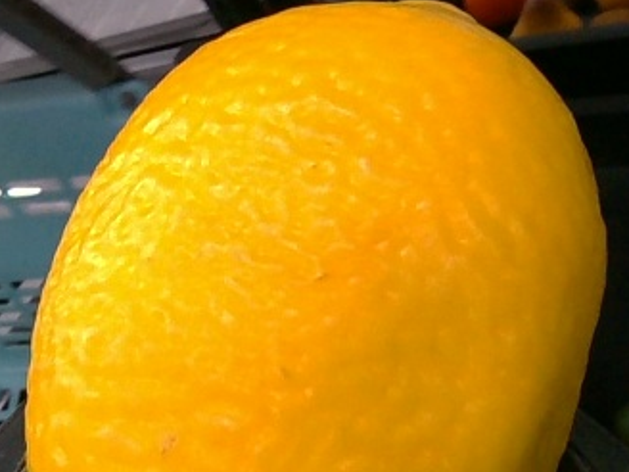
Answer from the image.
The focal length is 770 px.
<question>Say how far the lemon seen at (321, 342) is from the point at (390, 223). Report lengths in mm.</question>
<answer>Around 12 mm.</answer>
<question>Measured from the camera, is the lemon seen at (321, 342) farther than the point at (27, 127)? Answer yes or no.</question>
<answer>No.</answer>
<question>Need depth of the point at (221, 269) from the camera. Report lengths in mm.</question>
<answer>Around 66 mm.</answer>
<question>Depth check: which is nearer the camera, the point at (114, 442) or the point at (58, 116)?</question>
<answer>The point at (114, 442).</answer>
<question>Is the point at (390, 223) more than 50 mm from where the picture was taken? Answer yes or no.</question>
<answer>Yes.</answer>
